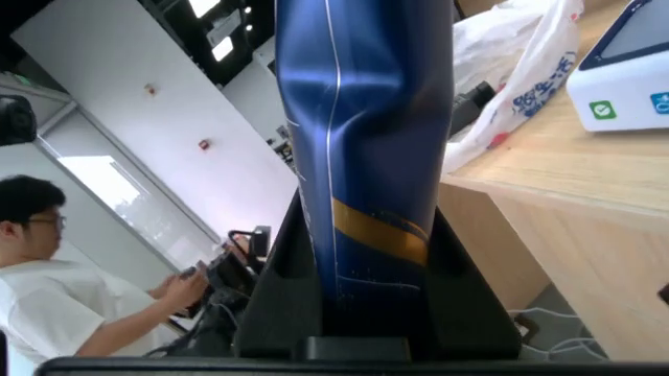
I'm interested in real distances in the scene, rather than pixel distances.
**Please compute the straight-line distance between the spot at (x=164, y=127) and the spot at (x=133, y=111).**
0.30 m

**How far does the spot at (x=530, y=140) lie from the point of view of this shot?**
0.38 m

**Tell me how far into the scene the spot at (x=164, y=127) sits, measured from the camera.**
3.07 m

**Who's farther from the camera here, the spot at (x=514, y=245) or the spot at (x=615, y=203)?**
The spot at (x=514, y=245)

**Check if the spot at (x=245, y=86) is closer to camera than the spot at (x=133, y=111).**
No

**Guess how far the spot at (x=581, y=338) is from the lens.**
1.14 m

